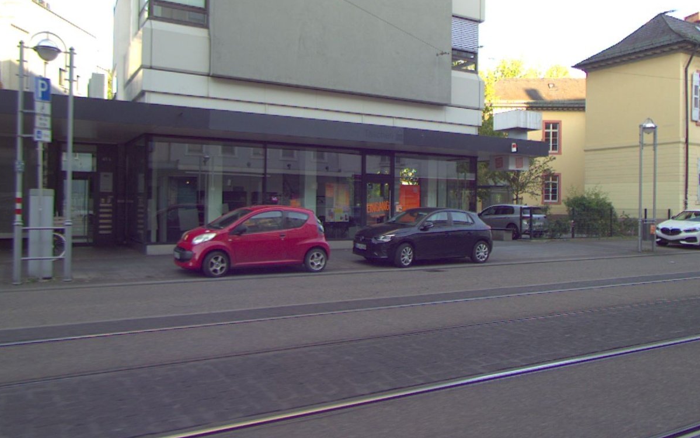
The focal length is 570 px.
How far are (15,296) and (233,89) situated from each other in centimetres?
925

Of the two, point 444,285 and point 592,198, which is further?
point 592,198

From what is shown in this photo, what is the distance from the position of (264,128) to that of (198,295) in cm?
686

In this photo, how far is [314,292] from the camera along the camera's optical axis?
9.45 meters

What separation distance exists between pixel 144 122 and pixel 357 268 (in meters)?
6.32

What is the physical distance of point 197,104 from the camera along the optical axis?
16.1 metres

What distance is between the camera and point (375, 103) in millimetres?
19143

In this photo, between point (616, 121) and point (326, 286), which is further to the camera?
point (616, 121)

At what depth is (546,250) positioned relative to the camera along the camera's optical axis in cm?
1803

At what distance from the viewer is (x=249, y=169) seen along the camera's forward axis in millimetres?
20375

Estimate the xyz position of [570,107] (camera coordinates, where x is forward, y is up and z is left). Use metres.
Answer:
(45.37, 8.49, -17.49)

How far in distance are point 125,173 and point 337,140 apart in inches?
274

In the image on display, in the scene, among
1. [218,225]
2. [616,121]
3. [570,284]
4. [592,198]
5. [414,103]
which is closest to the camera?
[570,284]

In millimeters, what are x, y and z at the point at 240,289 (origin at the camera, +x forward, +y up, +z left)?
(9786, -1149, 1853)

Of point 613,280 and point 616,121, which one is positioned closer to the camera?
point 613,280

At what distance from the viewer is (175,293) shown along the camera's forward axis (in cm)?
927

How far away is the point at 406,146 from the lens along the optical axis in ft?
65.4

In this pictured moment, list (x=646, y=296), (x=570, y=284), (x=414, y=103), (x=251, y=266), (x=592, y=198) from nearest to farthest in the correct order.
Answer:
(x=646, y=296), (x=570, y=284), (x=251, y=266), (x=414, y=103), (x=592, y=198)

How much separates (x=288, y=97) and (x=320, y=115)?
123 cm

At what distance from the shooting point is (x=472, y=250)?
51.7ft

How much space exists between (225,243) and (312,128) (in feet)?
16.4

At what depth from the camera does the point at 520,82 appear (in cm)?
4736

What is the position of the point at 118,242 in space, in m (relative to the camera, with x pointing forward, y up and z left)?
(18.00, -0.69, 7.26)
